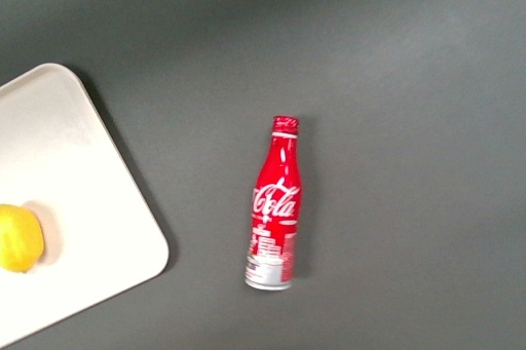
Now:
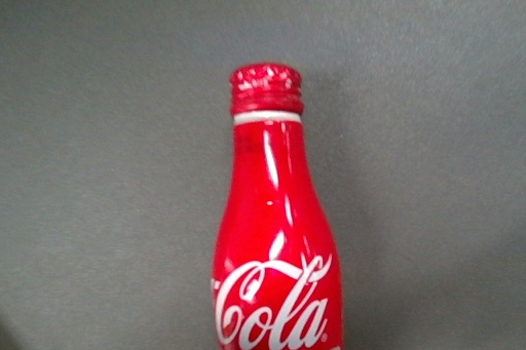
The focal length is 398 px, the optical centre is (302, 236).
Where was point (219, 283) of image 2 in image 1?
[258, 190]
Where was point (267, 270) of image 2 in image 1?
[276, 188]
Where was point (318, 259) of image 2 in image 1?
[295, 187]
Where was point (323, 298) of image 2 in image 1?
[294, 201]
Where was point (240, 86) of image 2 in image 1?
[276, 123]
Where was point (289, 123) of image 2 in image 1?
[291, 138]
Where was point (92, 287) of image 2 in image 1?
[197, 188]
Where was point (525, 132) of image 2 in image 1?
[383, 155]
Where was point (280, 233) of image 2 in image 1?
[282, 177]
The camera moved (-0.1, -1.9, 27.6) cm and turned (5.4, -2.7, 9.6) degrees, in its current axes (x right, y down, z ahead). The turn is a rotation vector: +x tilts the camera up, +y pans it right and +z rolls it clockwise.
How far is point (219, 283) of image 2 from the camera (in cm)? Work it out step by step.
Same point in image 1: (258, 190)
Lens distortion: small
Corrected for the turn = (258, 190) rotated by (-5.4, 2.7, -9.6) degrees = (273, 234)
Shift in x = 273 - 219 = 54 px
Pixels from centre = 273 - 302 = -29 px
Depth = (focal length * move right - pixels from centre * move ahead) / shift = (398 * (-0.1) - (-29) * 27.6) / 54 = (-39.8 - (-800.4)) / 54 = 760.6 / 54 = 14.1 cm
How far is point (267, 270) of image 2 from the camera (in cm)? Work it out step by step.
Same point in image 1: (276, 188)
Lens distortion: small
Corrected for the turn = (276, 188) rotated by (-5.4, 2.7, -9.6) degrees = (290, 229)
Shift in y = 229 - 270 = -41 px
Pixels from centre = 229 - 236 = -7 px
Depth = (focal length * move down - pixels from centre * move ahead) / shift = (398 * (-1.9) - (-7) * 27.6) / (-41) = (-756.2 - (-193.2)) / (-41) = -563 / (-41) = 13.7 cm
